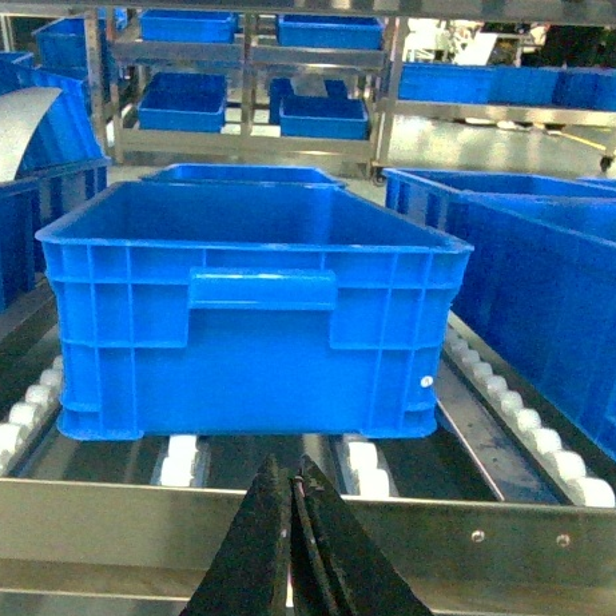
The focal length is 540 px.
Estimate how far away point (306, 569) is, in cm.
9.7
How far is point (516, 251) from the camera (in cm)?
61.3
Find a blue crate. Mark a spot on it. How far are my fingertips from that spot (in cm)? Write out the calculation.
Where the fingertips would meet: pixel (292, 455), depth: about 10.0 cm
Blue crate: pixel (289, 313), depth: about 39.1 cm
Forward = object depth - fingertip depth = 39.1 - 10.0 = 29.1 cm
Right of the fingertips: about 2.3 cm
Down from the fingertips: about -3.8 cm
Total distance = sqrt(forward^2 + right^2 + down^2) = sqrt(29.1^2 + 2.3^2 + (-3.8)^2) = 29.4 cm
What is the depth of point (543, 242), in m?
0.553
